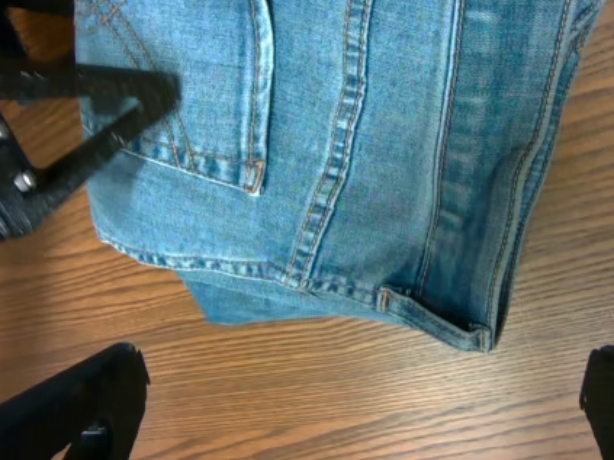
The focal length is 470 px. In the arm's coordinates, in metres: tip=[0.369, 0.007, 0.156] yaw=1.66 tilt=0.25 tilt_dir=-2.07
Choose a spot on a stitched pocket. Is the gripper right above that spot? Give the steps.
Stitched pocket: pixel (173, 16)
Where the gripper would land: (426, 190)
Error right in the picture ≈ -0.104 m
Error up in the picture ≈ 0.076 m
Picture right, in the arm's axes = (cos(yaw), sin(yaw)) = (cos(1.66), sin(1.66)) = (-0.089, 0.996)
Picture up, in the arm's axes = (-sin(yaw), cos(yaw)) = (-0.996, -0.089)
Move = error right × picture right + error up × picture up = -0.104 × (-0.089, 0.996) + 0.076 × (-0.996, -0.089) = (-0.066, -0.110) m
New position = tip + move = (0.369, 0.007) + (-0.066, -0.110) = (0.303, -0.103) m
Distance to move = √((-0.066)² + (-0.110)²) = 0.128 m
Lined up (within 0.02 m)? 0.128 ≥ 0.02, so no
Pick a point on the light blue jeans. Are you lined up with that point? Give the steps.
Light blue jeans: pixel (328, 189)
Where the gripper would land: (426, 190)
Error right in the picture ≈ -0.045 m
Error up in the picture ≈ 0.000 m
Picture right, in the arm's axes = (cos(yaw), sin(yaw)) = (cos(1.66), sin(1.66)) = (-0.089, 0.996)
Picture up, in the arm's axes = (-sin(yaw), cos(yaw)) = (-0.996, -0.089)
Move = error right × picture right + error up × picture up = -0.045 × (-0.089, 0.996) + 0.000 × (-0.996, -0.089) = (0.004, -0.045) m
New position = tip + move = (0.369, 0.007) + (0.004, -0.045) = (0.373, -0.038) m
Distance to move = √(0.004² + (-0.045)²) = 0.045 m
Lined up (within 0.02 m)? 0.045 ≥ 0.02, so no
